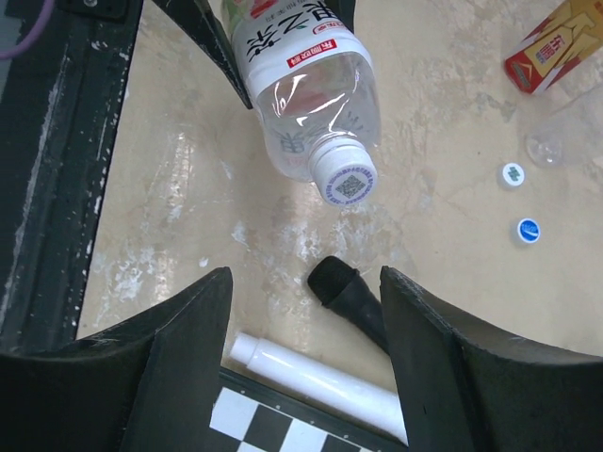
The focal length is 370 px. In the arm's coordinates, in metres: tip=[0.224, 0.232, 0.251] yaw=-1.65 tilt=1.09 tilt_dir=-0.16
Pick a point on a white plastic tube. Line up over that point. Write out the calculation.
White plastic tube: pixel (320, 377)
Going straight down, the gripper lands at: (269, 296)
Gap right in the image ≈ 0.047 m
Gap up in the image ≈ -0.076 m
Image right, in the arm's axes = (cos(yaw), sin(yaw)) = (cos(-1.65), sin(-1.65)) = (-0.079, -0.997)
Image up, in the arm's axes = (-sin(yaw), cos(yaw)) = (0.997, -0.079)
Move = gap right × image right + gap up × image up = 0.047 × (-0.079, -0.997) + (-0.076) × (0.997, -0.079) = (-0.079, -0.041) m
Goal = tip + move = (0.224, 0.232) + (-0.079, -0.041) = (0.145, 0.191) m
Distance to move = √((-0.079)² + (-0.041)²) = 0.089 m
Lined up to begin with (within 0.02 m)? 0.089 ≥ 0.02, so no
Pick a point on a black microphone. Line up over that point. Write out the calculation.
Black microphone: pixel (353, 306)
Going straight down, the gripper lands at: (269, 296)
Gap right in the image ≈ 0.076 m
Gap up in the image ≈ -0.010 m
Image right, in the arm's axes = (cos(yaw), sin(yaw)) = (cos(-1.65), sin(-1.65)) = (-0.079, -0.997)
Image up, in the arm's axes = (-sin(yaw), cos(yaw)) = (0.997, -0.079)
Move = gap right × image right + gap up × image up = 0.076 × (-0.079, -0.997) + (-0.010) × (0.997, -0.079) = (-0.016, -0.075) m
Goal = tip + move = (0.224, 0.232) + (-0.016, -0.075) = (0.208, 0.157) m
Distance to move = √((-0.016)² + (-0.075)²) = 0.077 m
Lined up to begin with (within 0.02 m)? 0.077 ≥ 0.02, so no
